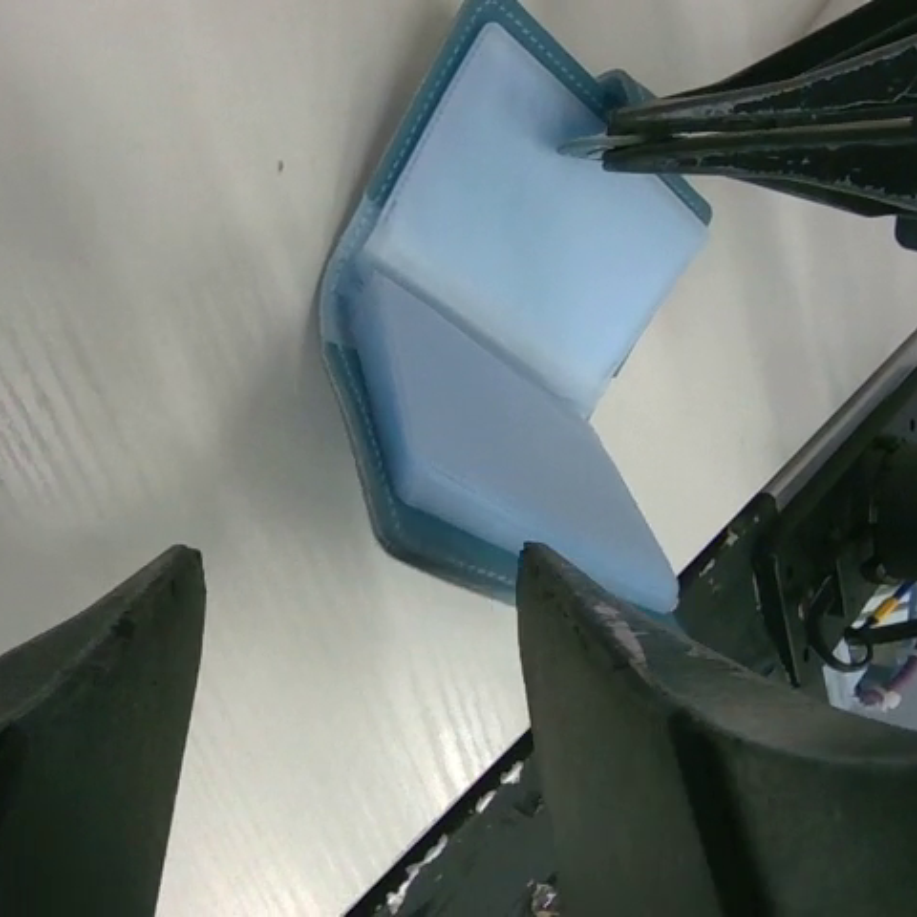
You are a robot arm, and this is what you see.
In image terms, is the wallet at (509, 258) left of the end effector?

no

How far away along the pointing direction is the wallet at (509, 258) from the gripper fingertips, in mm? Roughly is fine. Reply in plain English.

Moving straight along its axis, the tool tip reaches the level of the wallet at (509, 258) after 92 millimetres.

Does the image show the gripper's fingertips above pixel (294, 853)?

Yes.

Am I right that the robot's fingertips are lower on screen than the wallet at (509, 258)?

Yes.

